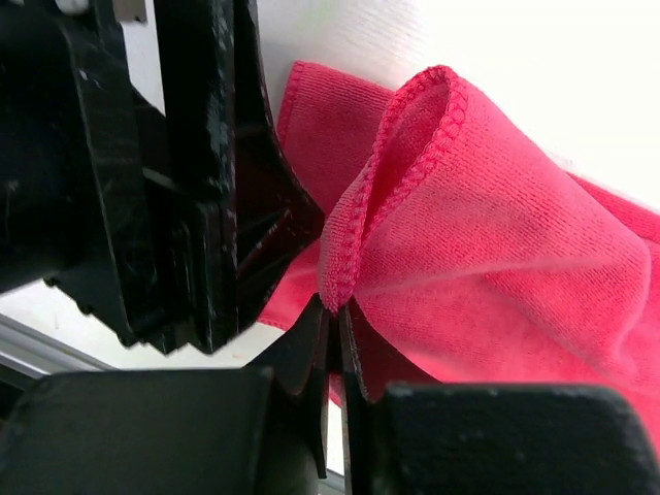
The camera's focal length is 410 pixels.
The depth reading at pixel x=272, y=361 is 8 cm.
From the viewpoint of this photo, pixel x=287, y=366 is 8 cm away.
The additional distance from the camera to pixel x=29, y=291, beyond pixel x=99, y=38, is 18 cm.
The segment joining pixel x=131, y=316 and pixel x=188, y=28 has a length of 7 cm.
